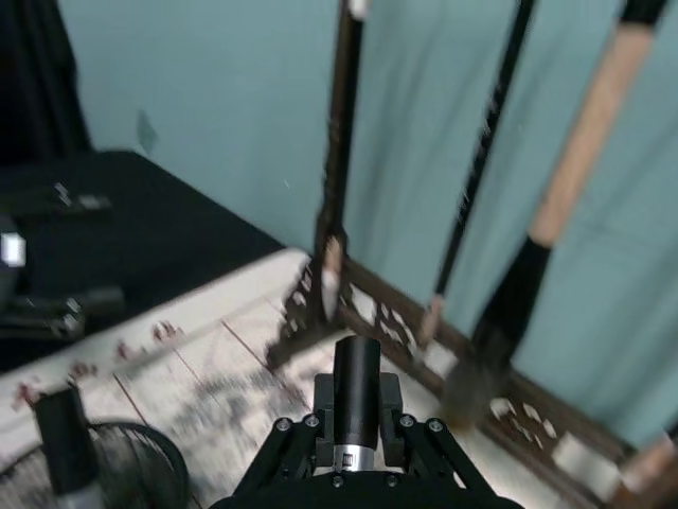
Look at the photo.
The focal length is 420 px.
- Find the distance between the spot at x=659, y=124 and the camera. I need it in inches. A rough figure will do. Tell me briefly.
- The estimated depth of the spot at x=659, y=124 from the camera is 8 inches.
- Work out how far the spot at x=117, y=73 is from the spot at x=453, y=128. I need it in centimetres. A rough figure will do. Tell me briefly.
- The real-world distance between the spot at x=117, y=73 and the spot at x=453, y=128 is approximately 55 centimetres.
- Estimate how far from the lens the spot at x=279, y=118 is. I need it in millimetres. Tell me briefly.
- The camera sees the spot at x=279, y=118 at a depth of 439 millimetres.
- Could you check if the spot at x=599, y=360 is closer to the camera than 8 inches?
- No
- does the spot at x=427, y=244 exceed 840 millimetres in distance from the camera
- No
